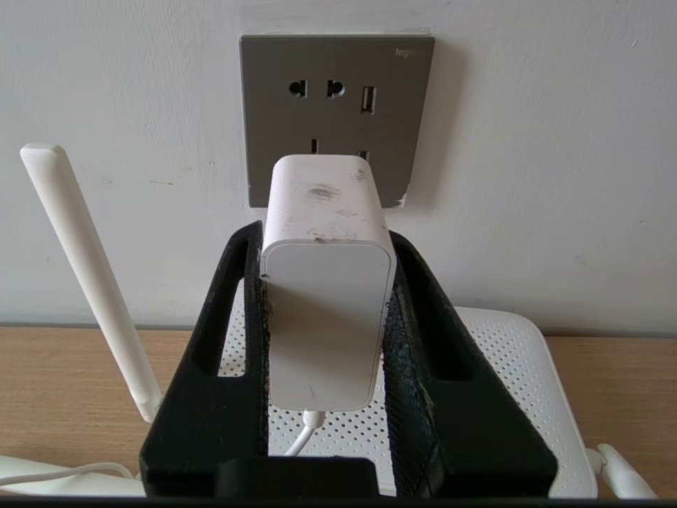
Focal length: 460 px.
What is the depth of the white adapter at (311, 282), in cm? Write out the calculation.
Physical span ~ 2.9 cm
Opposite edges: (265, 282), (393, 282)
Span in the image = 393 - 265 = 128 px
Depth = focal length * physical span / span in the image = 460 * 2.9 / 128 = 10.4 cm
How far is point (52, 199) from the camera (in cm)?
14.7
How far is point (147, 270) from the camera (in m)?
0.288
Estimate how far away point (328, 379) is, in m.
0.123
